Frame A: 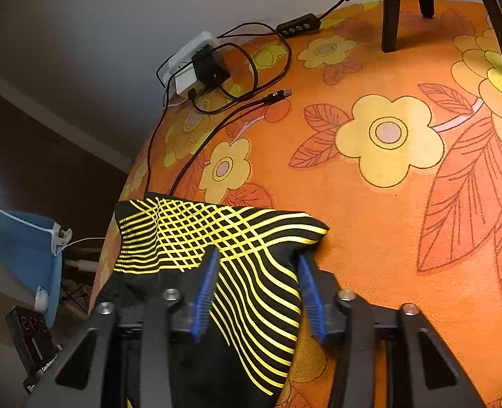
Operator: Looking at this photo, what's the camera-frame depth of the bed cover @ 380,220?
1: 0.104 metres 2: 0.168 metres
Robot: 1
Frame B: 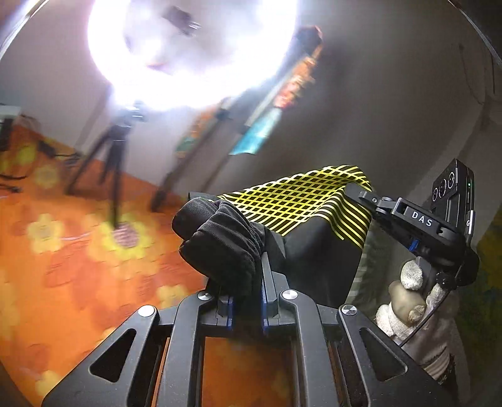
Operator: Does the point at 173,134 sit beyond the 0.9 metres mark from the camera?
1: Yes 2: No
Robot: 2
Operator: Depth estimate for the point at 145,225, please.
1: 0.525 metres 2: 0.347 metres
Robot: 2
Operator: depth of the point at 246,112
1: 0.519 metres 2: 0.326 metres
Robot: 2
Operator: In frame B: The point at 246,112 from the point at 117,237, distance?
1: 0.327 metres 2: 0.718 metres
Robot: 1
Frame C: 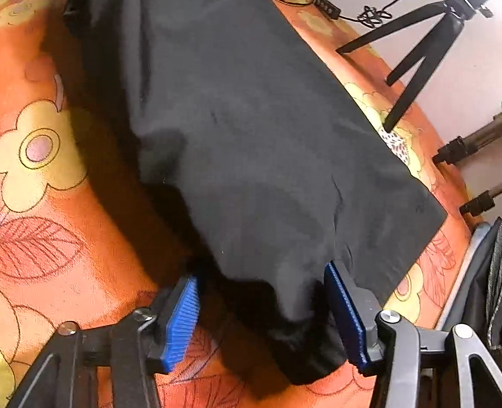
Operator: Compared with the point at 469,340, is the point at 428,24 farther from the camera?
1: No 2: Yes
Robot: 2
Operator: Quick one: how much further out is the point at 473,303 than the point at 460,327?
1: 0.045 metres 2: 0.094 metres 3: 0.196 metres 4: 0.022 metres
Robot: 2
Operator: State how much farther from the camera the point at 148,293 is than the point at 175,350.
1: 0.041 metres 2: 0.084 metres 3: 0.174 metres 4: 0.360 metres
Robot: 1
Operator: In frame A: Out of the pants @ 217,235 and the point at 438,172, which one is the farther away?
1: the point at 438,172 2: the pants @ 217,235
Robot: 2
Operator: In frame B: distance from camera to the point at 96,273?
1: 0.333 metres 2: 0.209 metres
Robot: 2
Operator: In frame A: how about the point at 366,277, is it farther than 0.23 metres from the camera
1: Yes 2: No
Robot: 2
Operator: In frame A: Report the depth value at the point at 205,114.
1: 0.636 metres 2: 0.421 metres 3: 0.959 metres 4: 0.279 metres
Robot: 4
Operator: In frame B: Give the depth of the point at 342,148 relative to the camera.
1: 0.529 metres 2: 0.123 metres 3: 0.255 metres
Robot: 1
